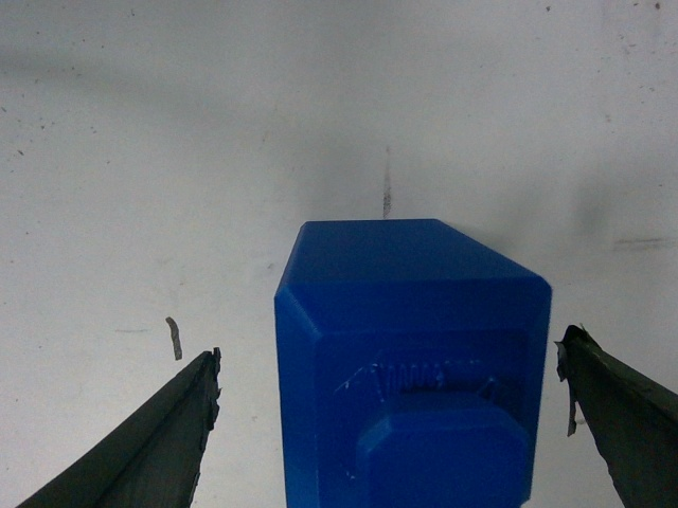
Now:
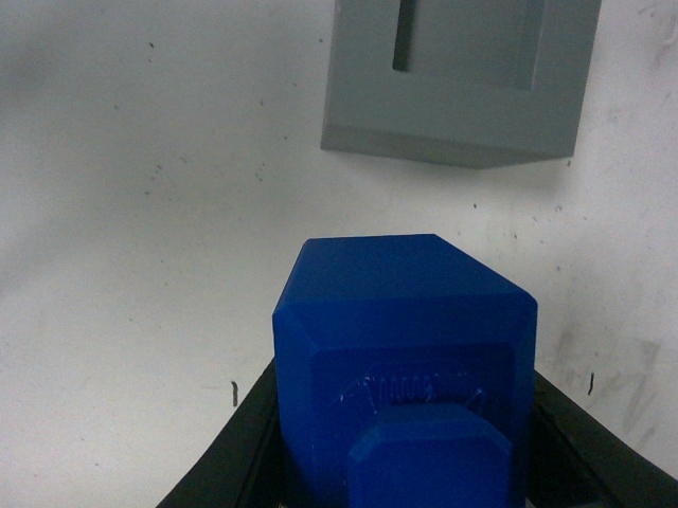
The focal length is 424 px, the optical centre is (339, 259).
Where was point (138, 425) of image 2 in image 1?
[28, 400]
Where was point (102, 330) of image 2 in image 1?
out of view
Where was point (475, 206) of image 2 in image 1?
out of view
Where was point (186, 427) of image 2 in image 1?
[108, 396]
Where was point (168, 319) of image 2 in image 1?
[43, 217]
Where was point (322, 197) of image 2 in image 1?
out of view
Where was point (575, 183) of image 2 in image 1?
out of view
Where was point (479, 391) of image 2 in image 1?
on the gripper
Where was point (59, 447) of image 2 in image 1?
out of view
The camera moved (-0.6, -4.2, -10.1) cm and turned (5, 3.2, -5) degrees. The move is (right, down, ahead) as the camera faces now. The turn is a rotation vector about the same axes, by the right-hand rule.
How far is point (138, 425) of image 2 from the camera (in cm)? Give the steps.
Match in image 1: (28, 400)
Lens distortion: small
Without the rotation = (28, 400) rotated by (-5, -3.2, 5) degrees = (-35, 419)
Parallax in x = -35 − 138 = -173 px
Pixels from centre = -35 − 339 = -374 px
Depth = (focal length × move right − pixels from centre × move ahead) ÷ parallax = (424 × (-0.6) − (-374) × (-10.1)) ÷ (-173) = (-254.4 − 3777.4) ÷ (-173) = -4031.8 ÷ (-173) = 23.3 cm
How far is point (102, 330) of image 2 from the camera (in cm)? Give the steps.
Match in image 1: out of view, so can't triangulate
Estimated depth ≈ 22.4 cm
